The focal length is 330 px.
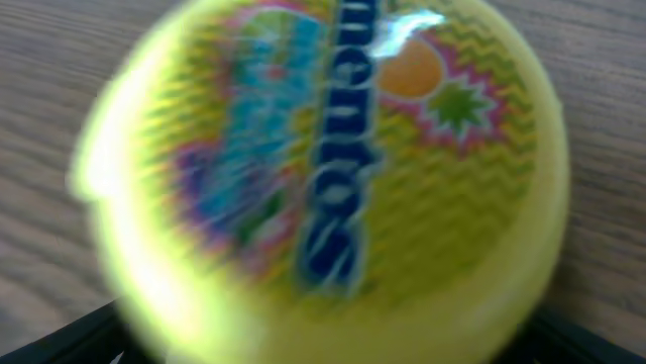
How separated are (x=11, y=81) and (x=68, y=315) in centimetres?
12.0

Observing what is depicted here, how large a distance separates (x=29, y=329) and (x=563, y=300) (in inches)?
7.33

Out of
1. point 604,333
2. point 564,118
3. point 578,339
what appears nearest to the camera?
point 578,339

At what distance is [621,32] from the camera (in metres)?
0.148

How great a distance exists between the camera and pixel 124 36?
16.4 cm

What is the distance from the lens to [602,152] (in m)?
0.128

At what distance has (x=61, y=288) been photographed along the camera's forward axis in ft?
0.394

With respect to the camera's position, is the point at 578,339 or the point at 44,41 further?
the point at 44,41

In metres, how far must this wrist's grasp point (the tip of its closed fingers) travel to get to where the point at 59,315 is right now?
0.098

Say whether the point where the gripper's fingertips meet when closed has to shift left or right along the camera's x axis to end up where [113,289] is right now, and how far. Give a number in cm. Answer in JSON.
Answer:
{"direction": "left", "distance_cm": 7.7}

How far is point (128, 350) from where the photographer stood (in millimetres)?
78

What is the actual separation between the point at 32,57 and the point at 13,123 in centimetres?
3.9

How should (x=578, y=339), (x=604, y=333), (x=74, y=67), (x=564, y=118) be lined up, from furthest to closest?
(x=74, y=67) → (x=564, y=118) → (x=604, y=333) → (x=578, y=339)

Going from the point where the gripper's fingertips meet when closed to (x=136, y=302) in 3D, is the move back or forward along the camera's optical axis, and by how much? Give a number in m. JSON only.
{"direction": "back", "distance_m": 0.017}

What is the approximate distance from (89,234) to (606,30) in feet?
0.786

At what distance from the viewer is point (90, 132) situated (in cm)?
14.4

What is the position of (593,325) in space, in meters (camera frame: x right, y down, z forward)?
(0.088, 0.047, 0.107)

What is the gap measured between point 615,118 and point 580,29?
4.8 cm

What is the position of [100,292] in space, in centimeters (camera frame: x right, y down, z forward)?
(-8.2, 4.0, 11.9)

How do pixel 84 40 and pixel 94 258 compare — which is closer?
pixel 94 258

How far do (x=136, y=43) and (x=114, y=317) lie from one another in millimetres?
142

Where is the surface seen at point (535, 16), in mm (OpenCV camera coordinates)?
(100, -79, 154)

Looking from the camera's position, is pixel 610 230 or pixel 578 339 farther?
pixel 610 230

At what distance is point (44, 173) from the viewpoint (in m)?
0.138

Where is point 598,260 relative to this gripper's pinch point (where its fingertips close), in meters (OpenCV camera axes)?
(0.096, -0.006, 0.018)

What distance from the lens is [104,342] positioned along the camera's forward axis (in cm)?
6.7

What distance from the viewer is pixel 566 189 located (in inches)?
4.85
